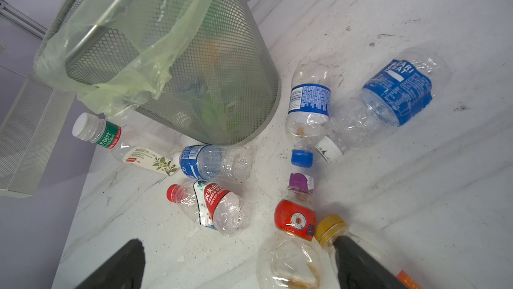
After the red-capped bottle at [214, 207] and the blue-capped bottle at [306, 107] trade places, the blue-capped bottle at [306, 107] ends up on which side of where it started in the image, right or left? left
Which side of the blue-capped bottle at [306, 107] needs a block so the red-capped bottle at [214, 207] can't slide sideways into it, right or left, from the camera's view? left
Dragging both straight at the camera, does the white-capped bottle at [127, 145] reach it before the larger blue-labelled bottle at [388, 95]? no
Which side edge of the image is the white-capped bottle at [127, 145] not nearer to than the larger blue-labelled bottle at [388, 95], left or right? right
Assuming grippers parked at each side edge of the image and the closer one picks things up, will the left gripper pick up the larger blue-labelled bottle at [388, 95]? no
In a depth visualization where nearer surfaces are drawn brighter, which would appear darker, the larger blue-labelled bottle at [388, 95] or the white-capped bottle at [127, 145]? the white-capped bottle
